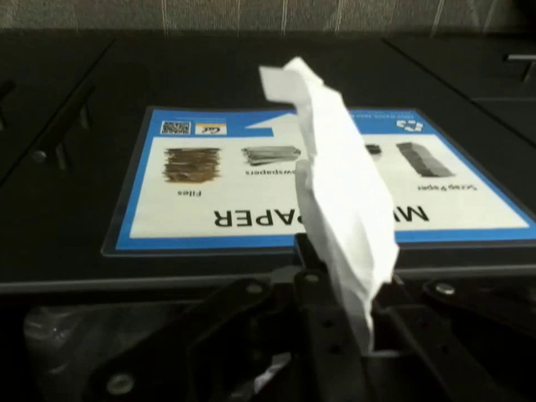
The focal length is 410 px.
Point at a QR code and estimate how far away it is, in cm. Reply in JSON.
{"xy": [176, 127], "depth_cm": 40.0}
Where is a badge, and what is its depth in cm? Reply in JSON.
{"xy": [211, 129], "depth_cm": 39.7}
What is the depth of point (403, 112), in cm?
45.0
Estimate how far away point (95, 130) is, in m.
0.39
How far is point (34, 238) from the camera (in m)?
0.26
